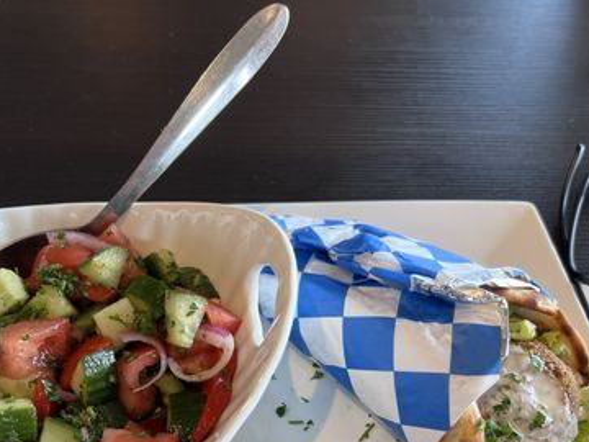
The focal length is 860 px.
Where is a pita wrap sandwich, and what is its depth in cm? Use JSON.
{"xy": [524, 410], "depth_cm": 44.8}
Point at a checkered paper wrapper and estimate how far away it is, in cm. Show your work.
Pixel: (398, 321)
Opposite edges: (274, 216), (483, 390)
Size in the image = sqrt((483 - 274)**2 + (390 - 216)**2) = 272 px
True size ~ 14.7 cm
Depth = focal length * true size / size in the image = 860 * 14.7 / 272 = 46.5 cm
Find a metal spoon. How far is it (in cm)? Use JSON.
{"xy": [180, 121], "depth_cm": 47.1}
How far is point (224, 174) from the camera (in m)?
0.616
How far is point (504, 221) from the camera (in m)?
0.549
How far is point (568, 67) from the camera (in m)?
0.697
